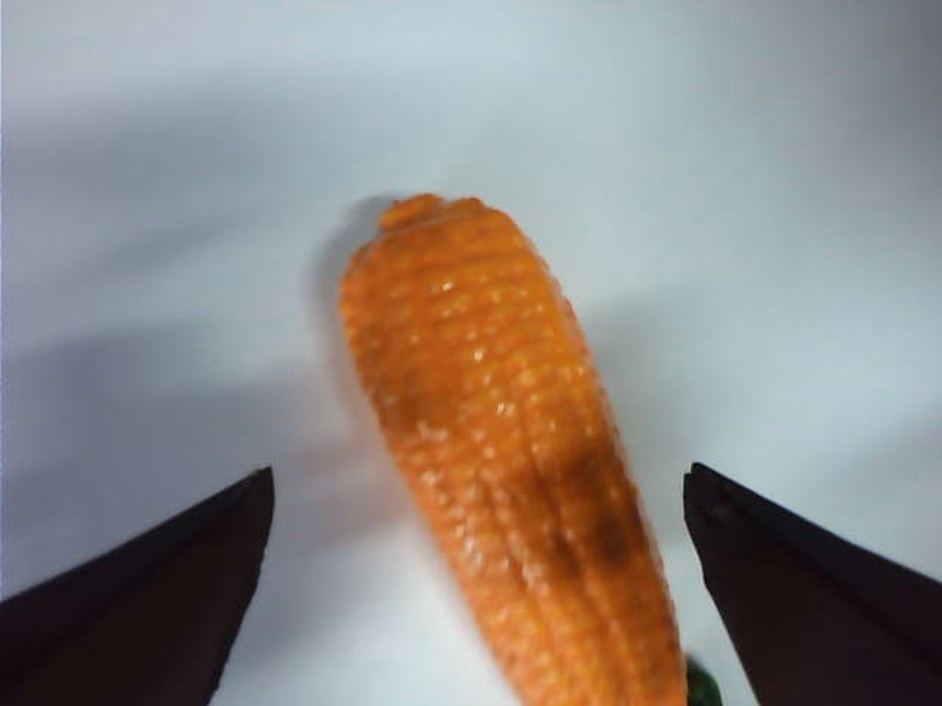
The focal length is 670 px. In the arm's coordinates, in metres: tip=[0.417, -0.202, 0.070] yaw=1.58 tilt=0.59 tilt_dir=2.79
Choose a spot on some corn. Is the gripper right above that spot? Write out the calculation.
Corn: pixel (502, 471)
Going straight down, the gripper lands at: (481, 488)
Gap right in the image ~ 0.003 m
Gap up in the image ~ 0.004 m
Image right, in the arm's axes = (cos(yaw), sin(yaw)) = (cos(1.58), sin(1.58)) = (-0.009, 1.000)
Image up, in the arm's axes = (-sin(yaw), cos(yaw)) = (-1.000, -0.009)
Move = gap right * image right + gap up * image up = 0.003 * (-0.009, 1.000) + 0.004 * (-1.000, -0.009) = (-0.004, 0.003) m
New position = tip + move = (0.417, -0.202) + (-0.004, 0.003) = (0.413, -0.199) m
Distance to move = sqrt((-0.004)**2 + 0.003**2) = 0.005 m
Lined up (within 0.02 m)? 0.005 < 0.02, so yes
